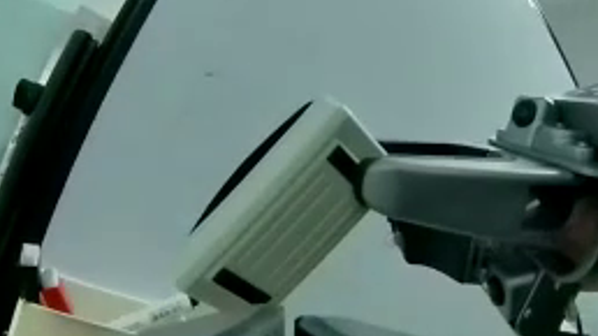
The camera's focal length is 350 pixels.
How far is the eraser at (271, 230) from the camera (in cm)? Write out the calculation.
Actual span ≈ 10.6 cm
Edge pixels: (207, 304), (361, 128)
Apparent span = √((361 − 207)² + (304 − 128)²) = 234 px
Distance = focal length × actual span / apparent span = 350 × 10.6 / 234 = 15.9 cm
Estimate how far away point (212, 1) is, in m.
0.28
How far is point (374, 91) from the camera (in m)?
0.38
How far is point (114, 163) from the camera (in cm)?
23.9
